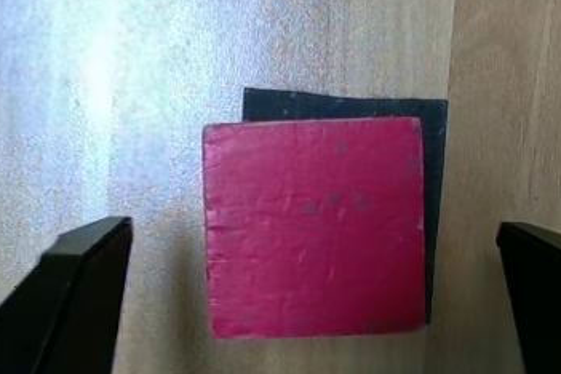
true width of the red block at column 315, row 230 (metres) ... 0.040
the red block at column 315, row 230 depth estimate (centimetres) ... 11.9
